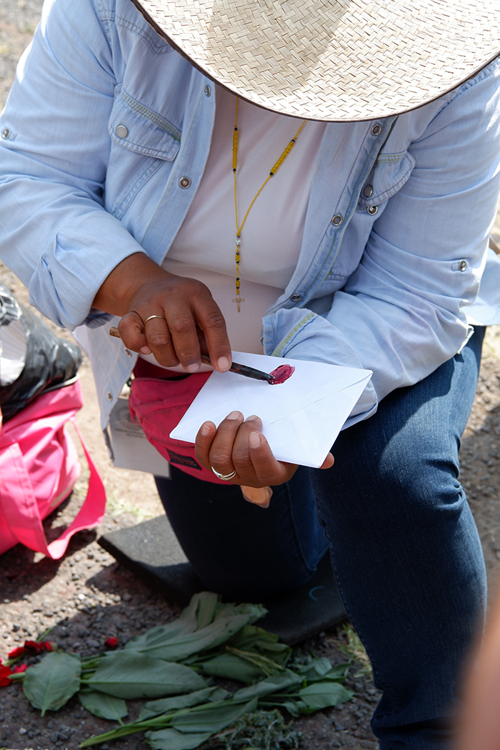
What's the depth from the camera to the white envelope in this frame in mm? 1041 mm.
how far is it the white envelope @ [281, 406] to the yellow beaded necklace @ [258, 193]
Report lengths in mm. 232 mm.
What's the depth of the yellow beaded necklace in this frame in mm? 1122 mm.
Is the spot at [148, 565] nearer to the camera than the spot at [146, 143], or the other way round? The spot at [146, 143].
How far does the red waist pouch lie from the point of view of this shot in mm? 1206 mm.
